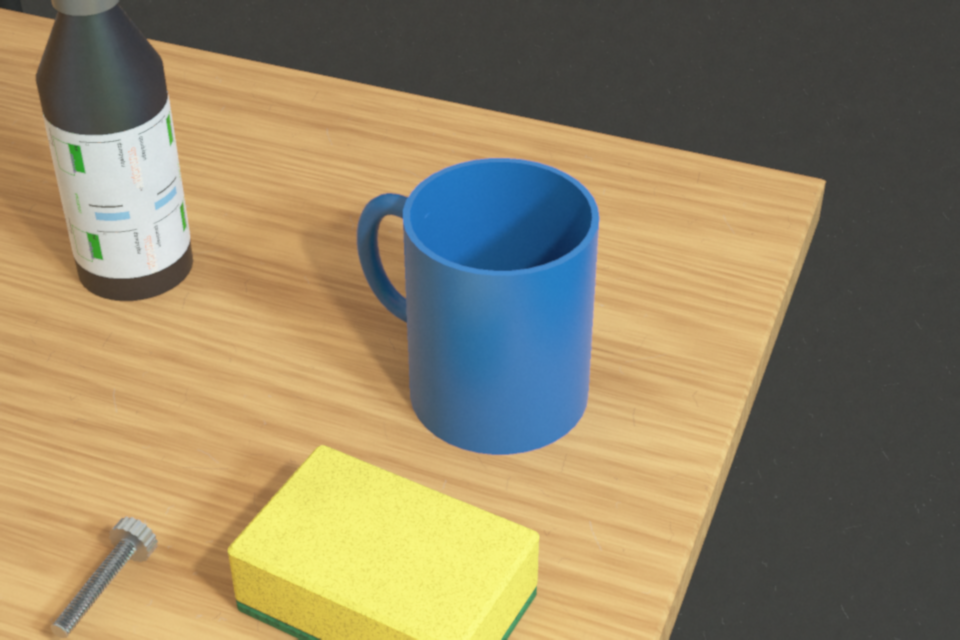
<question>How far from the camera would you say the mug at (487, 324) is in inches? Roughly is fine. Return JSON.</question>
<answer>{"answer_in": 25}</answer>
<question>How far from the camera would you say pixel (163, 33) is in inches? Roughly is fine. Return JSON.</question>
<answer>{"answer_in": 93}</answer>
<question>How far from the camera would you say the bolt at (127, 547) is in inches? Roughly is fine. Return JSON.</question>
<answer>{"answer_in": 25}</answer>
<question>How far from the camera would you say pixel (155, 6) is in inches? Roughly is fine. Return JSON.</question>
<answer>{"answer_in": 95}</answer>
<question>How far from the camera would you say the sponge at (380, 559) is in inches? Roughly is fine. Return JSON.</question>
<answer>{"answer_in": 23}</answer>
